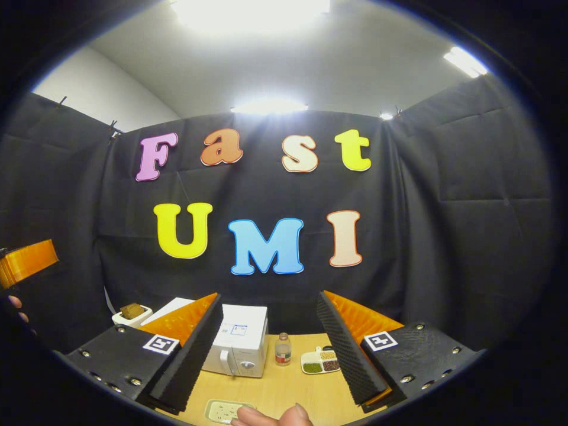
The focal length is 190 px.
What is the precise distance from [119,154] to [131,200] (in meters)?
0.442

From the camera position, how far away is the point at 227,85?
6.292 feet

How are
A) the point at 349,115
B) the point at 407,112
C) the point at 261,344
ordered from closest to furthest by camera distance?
the point at 261,344 → the point at 407,112 → the point at 349,115

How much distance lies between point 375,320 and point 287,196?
805mm

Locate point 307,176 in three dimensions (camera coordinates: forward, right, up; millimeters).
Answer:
(902, 116, 201)

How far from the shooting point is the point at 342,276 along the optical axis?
2.645 ft

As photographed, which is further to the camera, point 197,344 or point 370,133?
point 370,133

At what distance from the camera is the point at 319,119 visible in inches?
38.99

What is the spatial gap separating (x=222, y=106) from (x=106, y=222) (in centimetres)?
248.5

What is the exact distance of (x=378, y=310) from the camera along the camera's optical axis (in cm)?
74.3

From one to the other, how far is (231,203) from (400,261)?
87.1cm

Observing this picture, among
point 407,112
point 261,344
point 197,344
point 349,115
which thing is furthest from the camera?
point 349,115

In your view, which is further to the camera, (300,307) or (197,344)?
(300,307)

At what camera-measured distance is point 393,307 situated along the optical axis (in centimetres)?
70.6

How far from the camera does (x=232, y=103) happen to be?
229.5 centimetres

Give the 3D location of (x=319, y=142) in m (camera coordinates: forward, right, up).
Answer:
(0.950, 0.197, 0.434)

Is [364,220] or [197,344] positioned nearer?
[197,344]

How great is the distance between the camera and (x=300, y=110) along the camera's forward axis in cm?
100.4

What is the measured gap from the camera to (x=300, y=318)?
77.0cm

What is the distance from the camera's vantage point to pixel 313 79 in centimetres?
187.2

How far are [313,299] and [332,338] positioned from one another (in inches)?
30.97

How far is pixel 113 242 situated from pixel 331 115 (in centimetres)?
156.6

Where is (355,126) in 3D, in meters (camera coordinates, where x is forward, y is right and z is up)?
(0.988, 0.450, 0.599)
